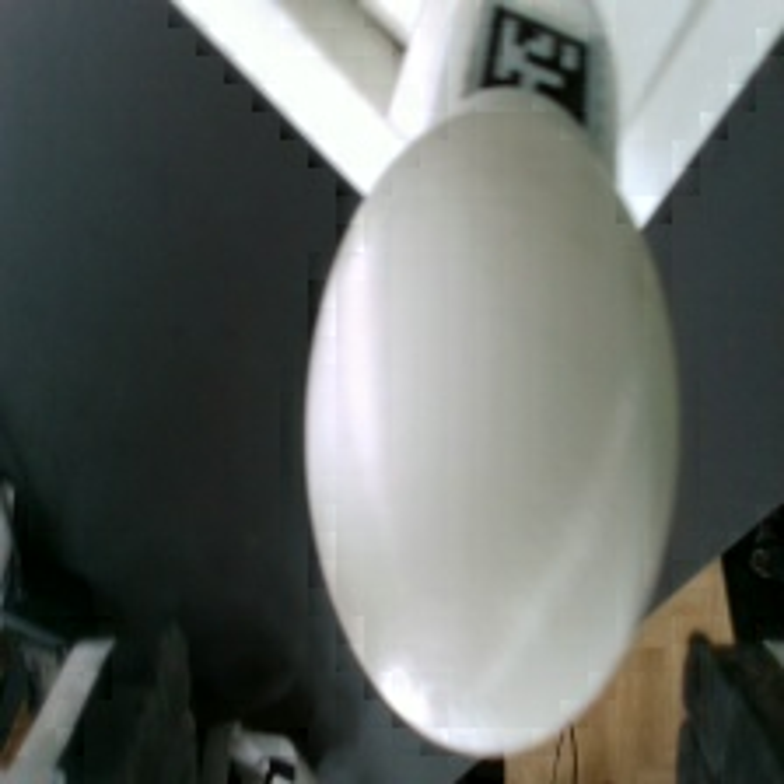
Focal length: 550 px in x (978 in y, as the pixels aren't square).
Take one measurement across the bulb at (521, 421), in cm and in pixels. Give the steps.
Real span ≈ 5.8 cm
Opposite edges: (306, 421), (677, 421)
Span in pixels = 677 - 306 = 371 px
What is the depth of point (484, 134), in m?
0.086
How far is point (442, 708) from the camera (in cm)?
8.2
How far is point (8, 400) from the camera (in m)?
0.351
